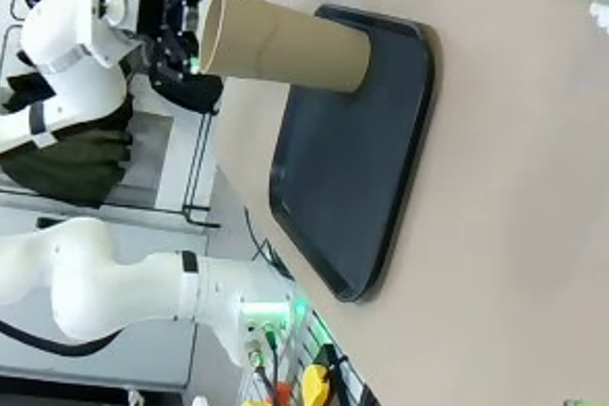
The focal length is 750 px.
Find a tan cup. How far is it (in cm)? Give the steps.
Pixel: (255, 38)
Edges: (201, 29), (369, 57)
Apparent span = sqrt((369 - 201)^2 + (57 - 29)^2) = 170 px
Real span: about 17.0 cm
Depth = focal length * real span / apparent span = 750 * 17.0 / 170 = 75.0 cm
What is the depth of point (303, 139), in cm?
89.0
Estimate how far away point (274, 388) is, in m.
1.153
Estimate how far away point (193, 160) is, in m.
4.766
